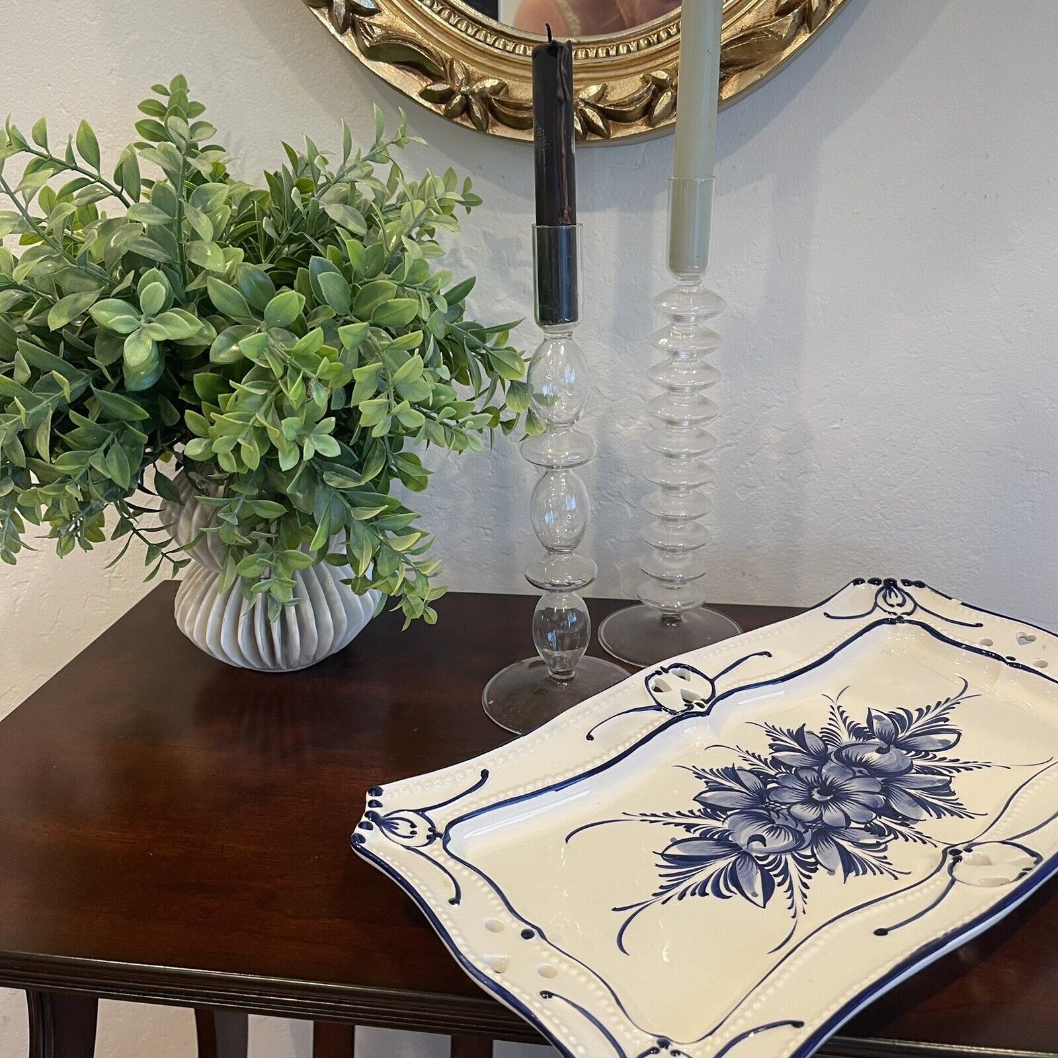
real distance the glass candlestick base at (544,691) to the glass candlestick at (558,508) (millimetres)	99
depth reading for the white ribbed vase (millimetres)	737
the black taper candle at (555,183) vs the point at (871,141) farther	point at (871,141)
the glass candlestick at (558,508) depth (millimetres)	726
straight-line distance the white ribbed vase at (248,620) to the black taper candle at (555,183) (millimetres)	281
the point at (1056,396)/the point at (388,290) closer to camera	point at (388,290)
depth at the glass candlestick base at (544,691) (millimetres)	739
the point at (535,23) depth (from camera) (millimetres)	750
